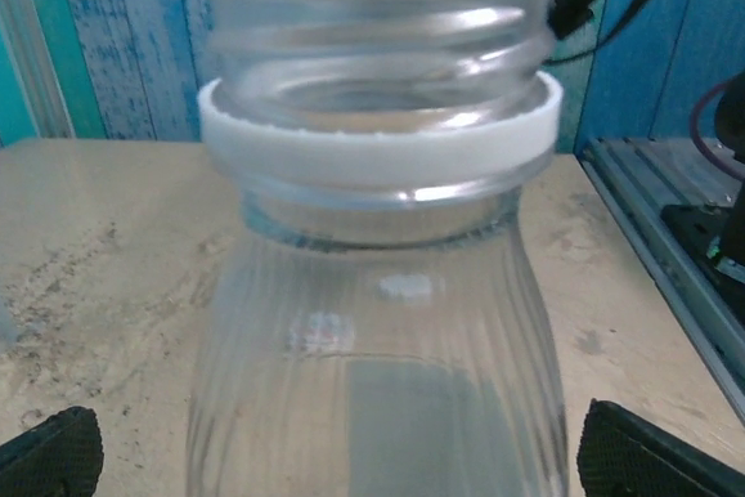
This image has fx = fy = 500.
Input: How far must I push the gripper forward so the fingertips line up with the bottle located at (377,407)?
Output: ~109 millimeters.
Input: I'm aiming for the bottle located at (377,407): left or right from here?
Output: Right.
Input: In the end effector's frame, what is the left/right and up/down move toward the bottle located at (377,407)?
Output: 19 millimeters to the right; 98 millimeters down.
